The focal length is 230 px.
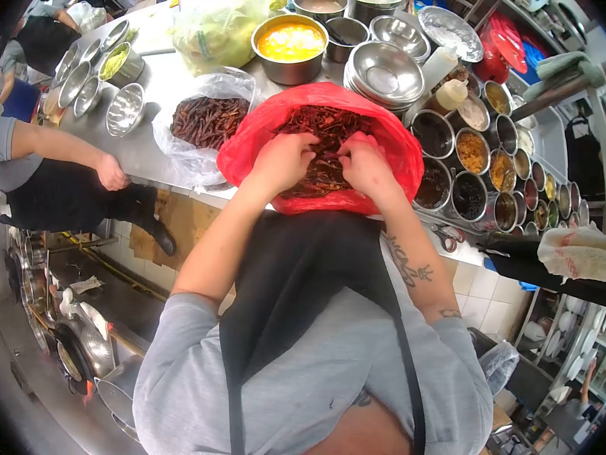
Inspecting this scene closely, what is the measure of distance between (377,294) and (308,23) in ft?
1.970

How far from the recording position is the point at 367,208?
1.338 ft

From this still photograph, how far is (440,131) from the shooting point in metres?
0.471

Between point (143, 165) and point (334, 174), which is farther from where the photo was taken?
point (143, 165)

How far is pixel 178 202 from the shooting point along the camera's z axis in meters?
1.346

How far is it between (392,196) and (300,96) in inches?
8.55

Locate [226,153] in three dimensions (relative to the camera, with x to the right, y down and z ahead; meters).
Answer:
(-0.120, -0.115, 0.338)

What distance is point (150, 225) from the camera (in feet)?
4.073

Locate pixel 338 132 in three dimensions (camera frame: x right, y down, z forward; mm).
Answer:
(73, -192, 441)

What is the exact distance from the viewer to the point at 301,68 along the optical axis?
475 mm

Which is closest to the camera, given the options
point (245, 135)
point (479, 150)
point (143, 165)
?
point (245, 135)

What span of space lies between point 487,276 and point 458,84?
5.242ft

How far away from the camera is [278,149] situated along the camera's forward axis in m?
0.345

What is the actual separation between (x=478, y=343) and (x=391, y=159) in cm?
136.1

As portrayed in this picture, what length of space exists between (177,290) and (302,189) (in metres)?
0.287

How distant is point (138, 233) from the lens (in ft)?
4.261

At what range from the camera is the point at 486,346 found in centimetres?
95.7

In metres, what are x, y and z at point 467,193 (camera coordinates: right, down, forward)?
(0.392, -0.079, 0.450)

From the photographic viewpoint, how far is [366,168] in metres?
0.354

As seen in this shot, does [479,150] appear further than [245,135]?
Yes

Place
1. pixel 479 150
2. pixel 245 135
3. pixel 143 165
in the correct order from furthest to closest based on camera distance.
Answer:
1. pixel 143 165
2. pixel 479 150
3. pixel 245 135

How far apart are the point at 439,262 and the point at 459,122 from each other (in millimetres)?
414
